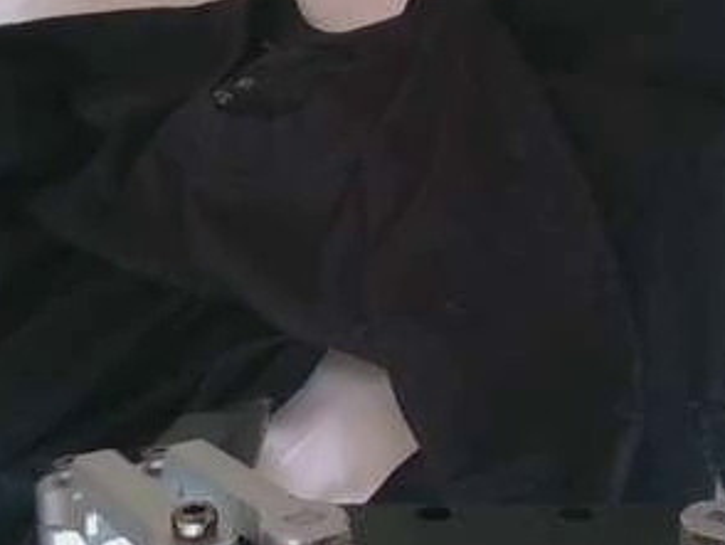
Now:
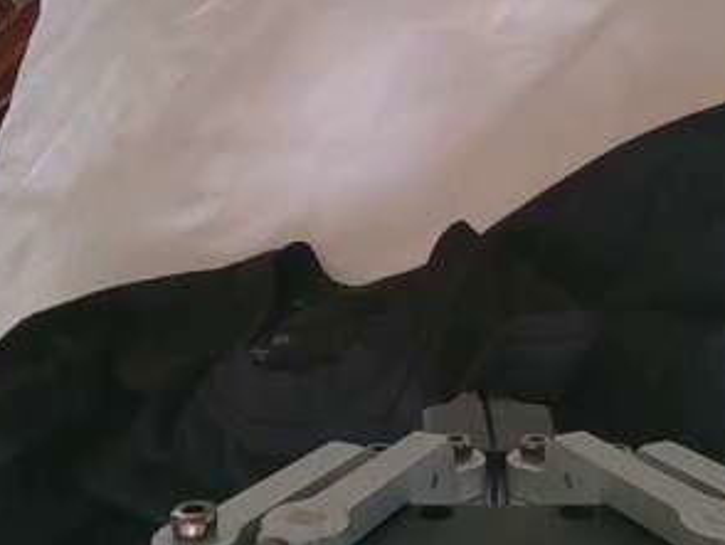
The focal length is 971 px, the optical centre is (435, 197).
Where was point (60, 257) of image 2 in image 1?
out of view
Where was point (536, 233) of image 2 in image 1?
out of view
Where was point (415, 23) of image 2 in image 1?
out of view
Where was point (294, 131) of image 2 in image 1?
out of view
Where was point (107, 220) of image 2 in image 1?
out of view
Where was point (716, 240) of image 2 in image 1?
out of view
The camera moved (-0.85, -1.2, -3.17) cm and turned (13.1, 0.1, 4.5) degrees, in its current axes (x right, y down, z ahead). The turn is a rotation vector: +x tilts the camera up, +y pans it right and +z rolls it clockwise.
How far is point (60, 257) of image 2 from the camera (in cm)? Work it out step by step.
In image 1: out of view, so can't triangulate
Depth by eye ≈ 70.2 cm
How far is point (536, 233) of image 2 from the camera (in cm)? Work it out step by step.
In image 1: out of view, so can't triangulate
Depth by eye ≈ 37.5 cm
